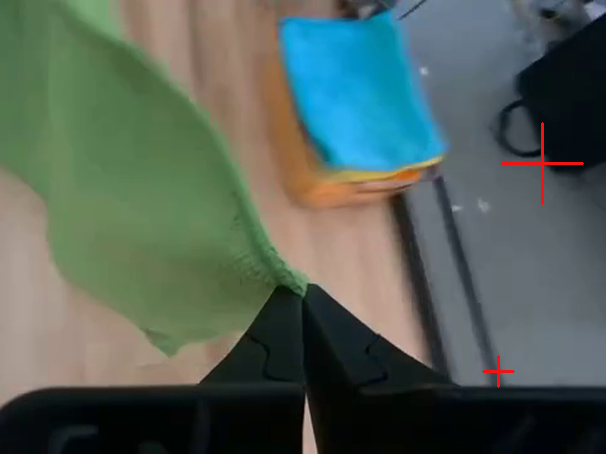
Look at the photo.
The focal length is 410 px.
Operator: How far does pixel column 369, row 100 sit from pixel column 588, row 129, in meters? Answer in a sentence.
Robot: I'd say 2.29m.
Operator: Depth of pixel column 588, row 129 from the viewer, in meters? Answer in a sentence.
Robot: The depth is 2.27m.
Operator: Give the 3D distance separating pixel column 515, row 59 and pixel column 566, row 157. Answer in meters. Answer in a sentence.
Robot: The distance is about 0.76m.
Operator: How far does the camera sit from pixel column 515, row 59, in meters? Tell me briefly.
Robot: Maybe 2.69m.
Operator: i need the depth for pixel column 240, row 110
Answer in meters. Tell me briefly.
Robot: Close to 0.51m.
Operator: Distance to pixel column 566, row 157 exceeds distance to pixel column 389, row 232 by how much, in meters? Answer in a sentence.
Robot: Pixel column 566, row 157 is farther by 1.82m.
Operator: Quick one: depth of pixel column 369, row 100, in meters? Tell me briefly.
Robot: 0.50m, roughly.
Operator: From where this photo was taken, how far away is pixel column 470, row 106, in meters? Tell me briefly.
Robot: 2.34m, roughly.
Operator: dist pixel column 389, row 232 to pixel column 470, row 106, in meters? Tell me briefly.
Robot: Somewhere around 2.07m.
